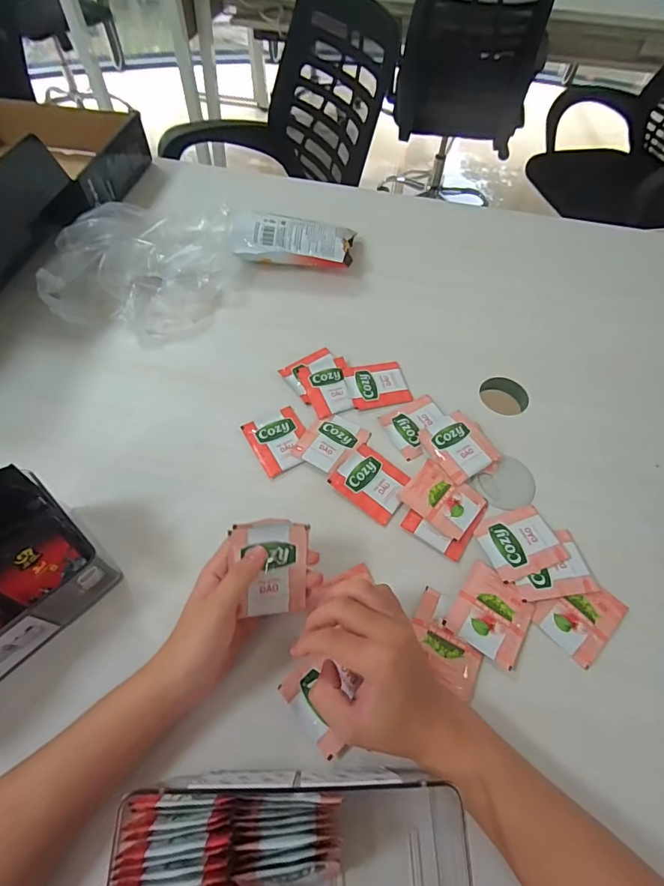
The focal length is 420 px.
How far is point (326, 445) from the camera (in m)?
0.481
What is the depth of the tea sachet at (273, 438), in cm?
48.4
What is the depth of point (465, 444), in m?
0.477
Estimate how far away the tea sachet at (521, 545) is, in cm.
42.6
